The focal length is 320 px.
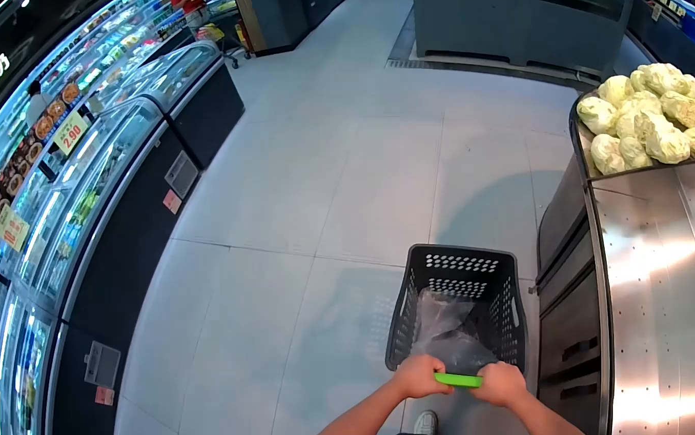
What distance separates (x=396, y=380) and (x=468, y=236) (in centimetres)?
133.6

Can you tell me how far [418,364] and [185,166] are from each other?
2524mm

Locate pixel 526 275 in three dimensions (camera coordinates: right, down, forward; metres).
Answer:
(0.942, 0.293, 1.460)

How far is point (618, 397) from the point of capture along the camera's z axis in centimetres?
41.9

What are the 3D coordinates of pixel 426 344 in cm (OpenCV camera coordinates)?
(30.5, 49.8, 114.7)

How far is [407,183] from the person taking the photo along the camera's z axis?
1.982 metres

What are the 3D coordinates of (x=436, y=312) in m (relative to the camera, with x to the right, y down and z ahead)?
(0.364, 0.392, 1.226)

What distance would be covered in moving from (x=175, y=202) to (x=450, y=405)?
2.374m

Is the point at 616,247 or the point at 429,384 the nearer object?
the point at 429,384

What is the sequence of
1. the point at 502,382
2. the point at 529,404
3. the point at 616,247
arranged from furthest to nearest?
1. the point at 616,247
2. the point at 502,382
3. the point at 529,404

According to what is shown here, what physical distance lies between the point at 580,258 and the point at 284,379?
1457 millimetres

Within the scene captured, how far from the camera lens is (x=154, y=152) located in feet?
6.750

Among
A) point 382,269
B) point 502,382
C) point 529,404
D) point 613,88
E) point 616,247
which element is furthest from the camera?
point 382,269

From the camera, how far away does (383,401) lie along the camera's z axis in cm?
46.2

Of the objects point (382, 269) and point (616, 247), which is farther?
point (382, 269)

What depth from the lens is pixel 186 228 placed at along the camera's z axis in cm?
227.7

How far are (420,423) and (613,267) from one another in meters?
1.016

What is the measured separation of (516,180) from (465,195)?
0.382 m

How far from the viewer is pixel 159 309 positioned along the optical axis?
185.3cm

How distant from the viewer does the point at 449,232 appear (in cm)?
173.2

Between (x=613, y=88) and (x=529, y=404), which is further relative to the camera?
(x=613, y=88)

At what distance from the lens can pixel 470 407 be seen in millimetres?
1136

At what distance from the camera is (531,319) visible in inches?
48.58
